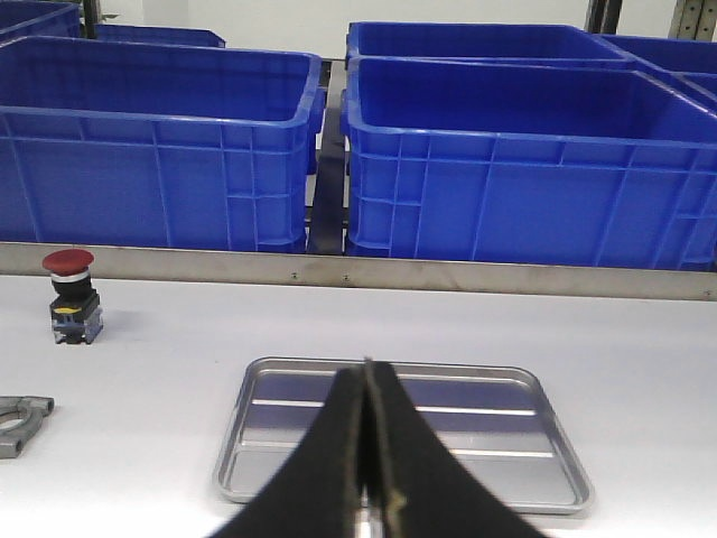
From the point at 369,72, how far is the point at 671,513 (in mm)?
609

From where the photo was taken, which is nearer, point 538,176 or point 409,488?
point 409,488

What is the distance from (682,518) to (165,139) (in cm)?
50.7

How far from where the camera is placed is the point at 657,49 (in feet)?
3.11

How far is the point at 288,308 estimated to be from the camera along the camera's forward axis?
54.8cm

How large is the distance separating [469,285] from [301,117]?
248 mm

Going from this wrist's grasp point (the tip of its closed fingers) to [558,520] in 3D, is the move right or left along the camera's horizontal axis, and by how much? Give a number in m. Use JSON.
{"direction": "right", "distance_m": 0.115}

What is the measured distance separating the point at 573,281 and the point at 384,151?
247 millimetres

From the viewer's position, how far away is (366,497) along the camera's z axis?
0.324 feet

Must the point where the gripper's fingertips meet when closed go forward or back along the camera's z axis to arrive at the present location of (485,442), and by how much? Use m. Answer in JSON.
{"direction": "forward", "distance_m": 0.263}

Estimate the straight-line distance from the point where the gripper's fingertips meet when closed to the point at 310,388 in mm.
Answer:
323

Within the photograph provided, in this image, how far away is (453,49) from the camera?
3.216ft

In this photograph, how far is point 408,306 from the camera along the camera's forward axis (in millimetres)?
560

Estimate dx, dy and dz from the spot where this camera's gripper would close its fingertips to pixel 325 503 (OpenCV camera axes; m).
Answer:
(-0.005, -0.001, -0.049)

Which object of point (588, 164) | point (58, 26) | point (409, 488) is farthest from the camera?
point (58, 26)

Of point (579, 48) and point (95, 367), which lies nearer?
point (95, 367)

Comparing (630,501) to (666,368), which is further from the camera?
(666,368)

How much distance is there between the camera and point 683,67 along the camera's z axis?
953 mm

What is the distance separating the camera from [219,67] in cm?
76.0

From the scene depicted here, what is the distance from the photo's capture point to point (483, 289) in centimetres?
59.6

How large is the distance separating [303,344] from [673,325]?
36.3 centimetres

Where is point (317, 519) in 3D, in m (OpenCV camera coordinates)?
(-0.005, 0.031, 0.065)

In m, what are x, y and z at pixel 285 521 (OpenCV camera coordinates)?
(-0.009, 0.031, 0.065)

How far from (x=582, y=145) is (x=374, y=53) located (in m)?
0.56

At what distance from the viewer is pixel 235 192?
556 mm

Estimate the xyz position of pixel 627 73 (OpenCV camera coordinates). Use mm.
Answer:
(358, -249, 749)

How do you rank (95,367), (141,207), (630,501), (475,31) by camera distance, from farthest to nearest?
(475,31)
(141,207)
(95,367)
(630,501)
